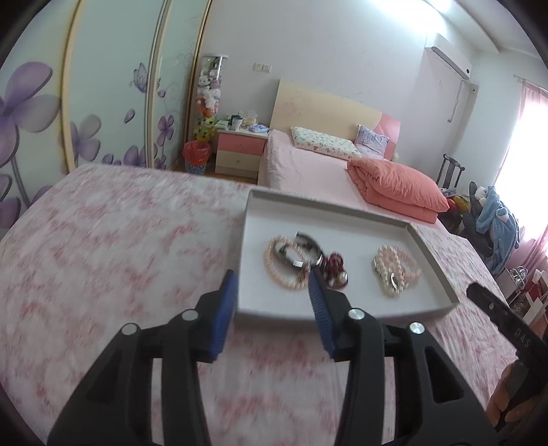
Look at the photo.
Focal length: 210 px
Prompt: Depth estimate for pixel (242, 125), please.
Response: 188.1 centimetres

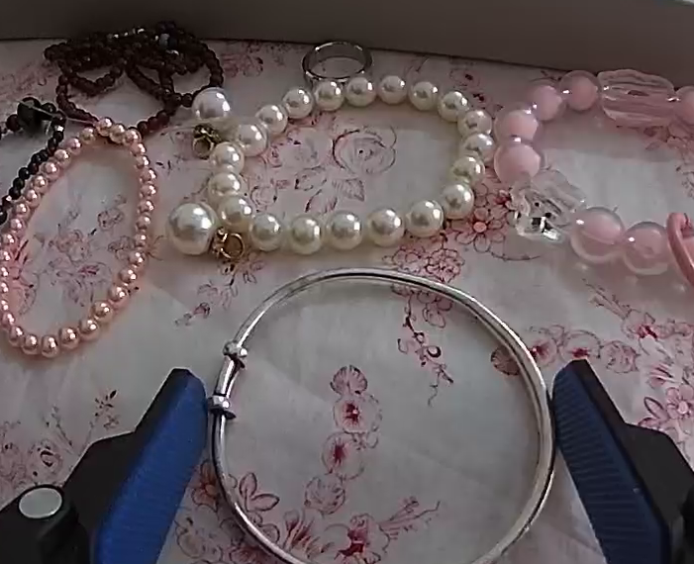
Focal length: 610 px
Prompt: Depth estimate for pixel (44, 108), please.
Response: 18.0 centimetres

